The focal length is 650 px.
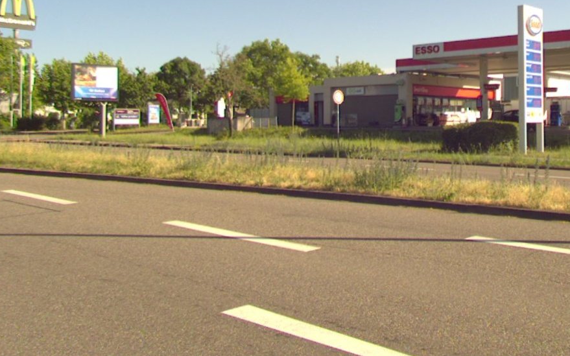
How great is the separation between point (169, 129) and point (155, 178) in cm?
4363

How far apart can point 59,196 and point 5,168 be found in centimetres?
650

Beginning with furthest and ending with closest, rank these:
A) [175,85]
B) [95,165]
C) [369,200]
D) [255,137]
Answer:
[175,85]
[255,137]
[95,165]
[369,200]

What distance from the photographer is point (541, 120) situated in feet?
91.0

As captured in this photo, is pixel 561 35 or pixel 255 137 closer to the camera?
pixel 561 35

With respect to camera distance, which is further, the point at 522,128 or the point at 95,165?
the point at 522,128

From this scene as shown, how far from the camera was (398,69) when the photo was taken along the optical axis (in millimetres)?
50798

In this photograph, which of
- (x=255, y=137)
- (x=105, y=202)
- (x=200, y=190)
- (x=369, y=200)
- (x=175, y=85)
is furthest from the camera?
(x=175, y=85)

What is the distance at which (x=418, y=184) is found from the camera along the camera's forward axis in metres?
11.0

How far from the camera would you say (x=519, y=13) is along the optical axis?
87.3 ft

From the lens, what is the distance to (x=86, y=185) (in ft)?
49.8

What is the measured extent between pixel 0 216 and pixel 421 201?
639cm

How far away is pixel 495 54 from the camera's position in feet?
121

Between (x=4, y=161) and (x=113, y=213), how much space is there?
10839 mm

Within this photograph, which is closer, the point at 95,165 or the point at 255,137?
the point at 95,165

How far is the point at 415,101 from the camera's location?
57.7 metres

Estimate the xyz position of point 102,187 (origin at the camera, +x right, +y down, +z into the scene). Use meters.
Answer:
(-3.76, 0.16, 14.33)

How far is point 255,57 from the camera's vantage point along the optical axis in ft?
256

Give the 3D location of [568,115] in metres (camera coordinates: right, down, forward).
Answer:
(25.18, -5.20, 54.64)

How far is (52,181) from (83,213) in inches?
237

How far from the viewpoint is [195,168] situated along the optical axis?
1431cm

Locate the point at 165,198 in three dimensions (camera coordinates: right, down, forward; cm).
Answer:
(-213, 33, 1232)

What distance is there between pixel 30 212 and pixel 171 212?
224cm
